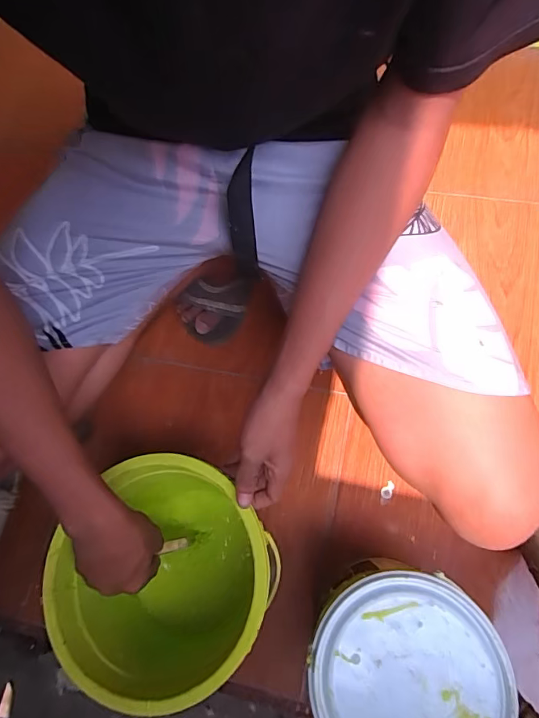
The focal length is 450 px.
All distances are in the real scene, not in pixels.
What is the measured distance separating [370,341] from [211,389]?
379 millimetres

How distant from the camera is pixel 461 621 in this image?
1.350 ft

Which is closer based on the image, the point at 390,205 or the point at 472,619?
the point at 390,205

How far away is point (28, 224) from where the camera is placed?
17.76 inches

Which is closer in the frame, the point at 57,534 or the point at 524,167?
the point at 57,534

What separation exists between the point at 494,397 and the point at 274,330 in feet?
1.358

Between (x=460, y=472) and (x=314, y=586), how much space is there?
326mm

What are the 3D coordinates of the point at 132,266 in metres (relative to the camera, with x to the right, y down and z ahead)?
(-0.143, -0.096, 0.468)

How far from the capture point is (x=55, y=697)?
645 mm

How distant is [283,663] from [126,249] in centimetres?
54.0

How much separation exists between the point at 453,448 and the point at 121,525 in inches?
11.67

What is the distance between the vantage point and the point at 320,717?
1.314 feet

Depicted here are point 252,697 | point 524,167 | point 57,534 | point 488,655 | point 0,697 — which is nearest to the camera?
point 488,655

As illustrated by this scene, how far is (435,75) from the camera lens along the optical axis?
0.920ft

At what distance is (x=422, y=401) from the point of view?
1.287 ft

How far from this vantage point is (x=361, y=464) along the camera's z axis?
2.151ft

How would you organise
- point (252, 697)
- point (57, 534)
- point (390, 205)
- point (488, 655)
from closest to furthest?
point (390, 205), point (488, 655), point (57, 534), point (252, 697)

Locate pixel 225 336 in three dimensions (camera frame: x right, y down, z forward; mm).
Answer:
(-74, -38, 753)

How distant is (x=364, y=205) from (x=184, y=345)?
45.8cm

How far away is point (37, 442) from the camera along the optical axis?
0.361 m

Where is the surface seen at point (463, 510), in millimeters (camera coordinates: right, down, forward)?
(160, 125, 370)

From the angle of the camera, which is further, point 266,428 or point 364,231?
point 266,428

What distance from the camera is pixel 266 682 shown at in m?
0.580
